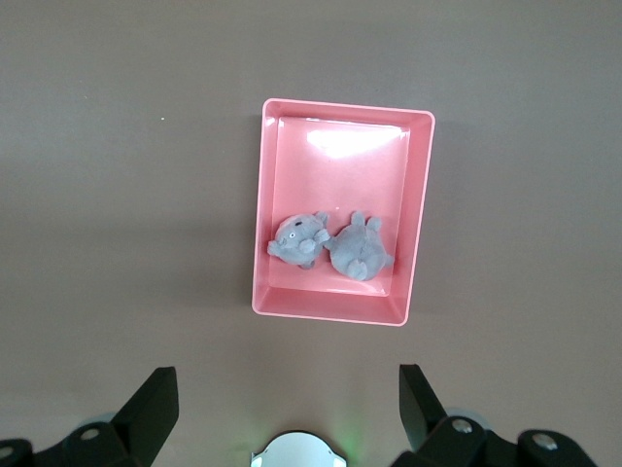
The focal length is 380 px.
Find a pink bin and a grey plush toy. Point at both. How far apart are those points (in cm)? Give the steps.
Pink bin: pixel (340, 160), depth ≈ 63.2 cm
Grey plush toy: pixel (360, 257), depth ≈ 60.6 cm
Gap in the image plane ≈ 16.4 cm
Depth gap = 63.2 − 60.6 = 2.6 cm
Distance = √(gap in the image plane² + depth gap²) = √(16.4² + 2.6²) = 16.6 cm
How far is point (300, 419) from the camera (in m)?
0.736
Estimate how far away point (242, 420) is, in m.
0.741
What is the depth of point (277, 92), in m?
0.611
